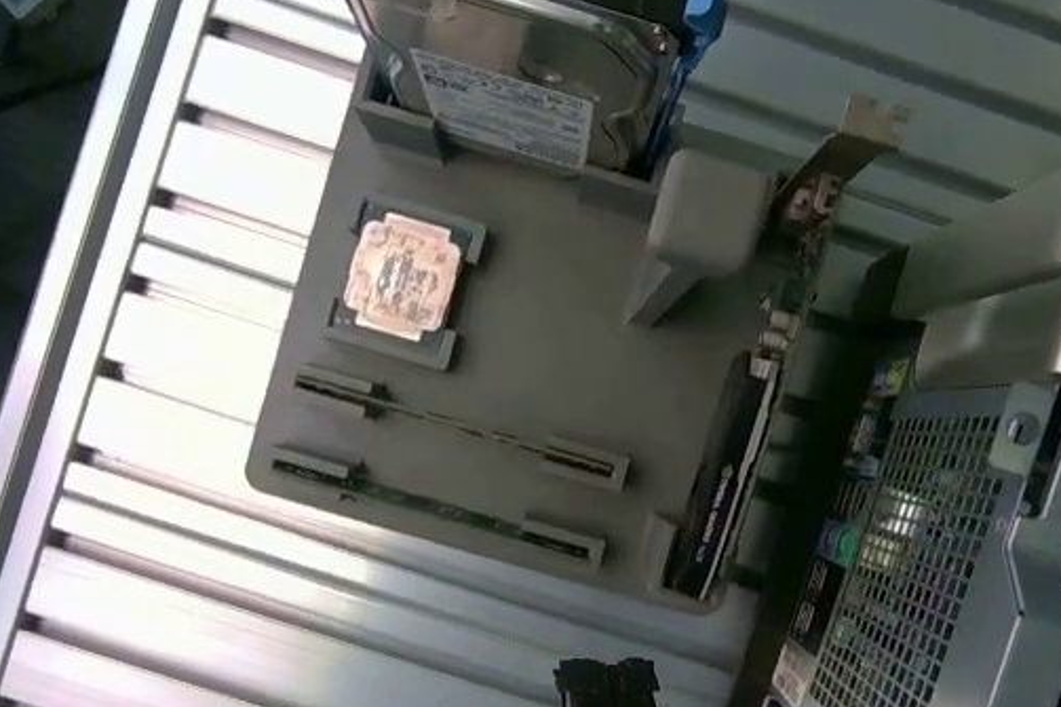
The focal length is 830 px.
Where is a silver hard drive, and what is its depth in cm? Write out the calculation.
Position in the image: (530, 74)
Endpoints: (359, 25), (659, 111)
Size in the image = sqrt((659 - 359)**2 + (111 - 25)**2) = 312 px
Physical size ~ 9.9 cm
Depth = focal length * physical size / size in the image = 830 * 9.9 / 312 = 26.3 cm
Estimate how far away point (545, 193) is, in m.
0.359
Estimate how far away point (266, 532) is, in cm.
37.1
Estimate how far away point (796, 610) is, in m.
0.357
